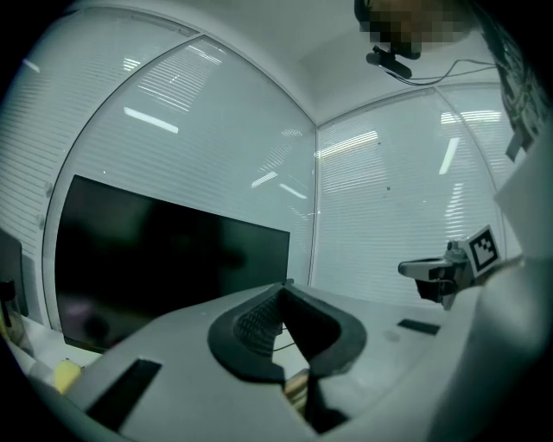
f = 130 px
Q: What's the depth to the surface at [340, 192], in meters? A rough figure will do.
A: About 0.85 m from the camera.
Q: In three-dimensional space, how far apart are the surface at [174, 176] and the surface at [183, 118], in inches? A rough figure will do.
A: Around 10 in.
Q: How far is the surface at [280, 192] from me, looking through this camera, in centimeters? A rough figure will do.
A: It's roughly 71 cm from the lens.
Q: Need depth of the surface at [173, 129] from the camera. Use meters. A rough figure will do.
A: 0.34 m or so.
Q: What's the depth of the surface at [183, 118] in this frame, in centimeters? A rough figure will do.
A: I'd estimate 36 cm.
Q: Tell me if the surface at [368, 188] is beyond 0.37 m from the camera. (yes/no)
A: Yes.
